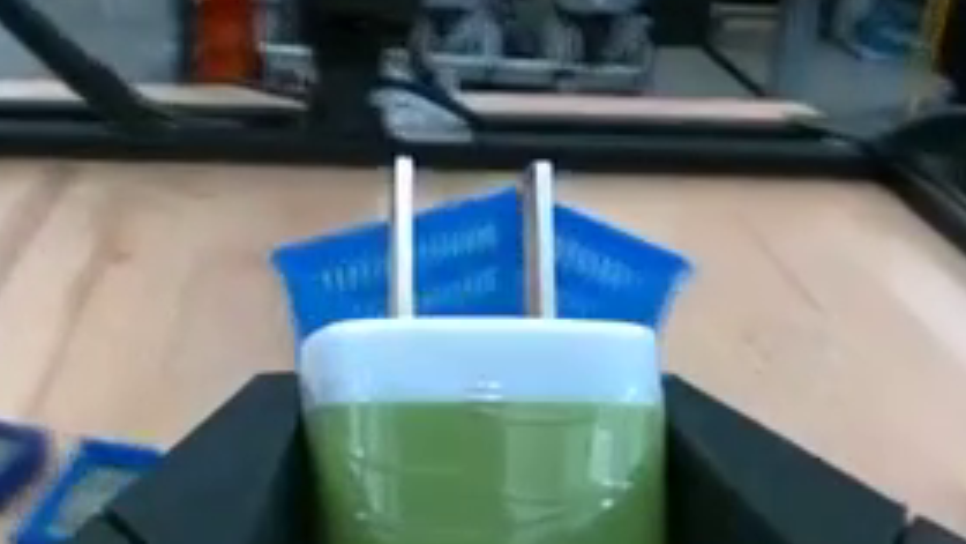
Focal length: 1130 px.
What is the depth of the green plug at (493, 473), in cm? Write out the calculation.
Actual span ≈ 2.7 cm
Edges: (315, 478), (661, 470)
Span in the image = √((661 − 315)² + (478 − 470)²) = 346 px
Distance = focal length × actual span ÷ span in the image = 1130 × 2.7 ÷ 346 = 8.8 cm
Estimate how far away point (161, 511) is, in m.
0.075
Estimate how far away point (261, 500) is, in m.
0.078
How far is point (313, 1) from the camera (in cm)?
71.2
